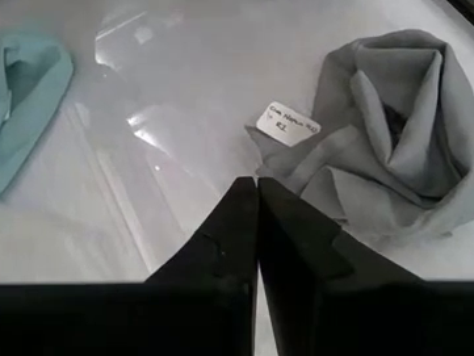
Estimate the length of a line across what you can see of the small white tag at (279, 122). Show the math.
True span ≈ 4.5 cm
Edge pixels: (263, 114), (309, 137)
Apparent span = √((309 - 263)² + (137 - 114)²) = 51 px
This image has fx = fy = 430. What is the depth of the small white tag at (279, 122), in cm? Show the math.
Distance = focal length · true span / apparent span = 430 · 4.5 / 51 = 37.9 cm
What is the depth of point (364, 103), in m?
0.325
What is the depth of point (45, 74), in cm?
42.6
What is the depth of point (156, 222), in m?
0.372
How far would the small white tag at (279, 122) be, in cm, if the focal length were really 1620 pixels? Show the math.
Distance = focal length · true span / apparent span = 1620 · 4.5 / 51 = 142.9 cm
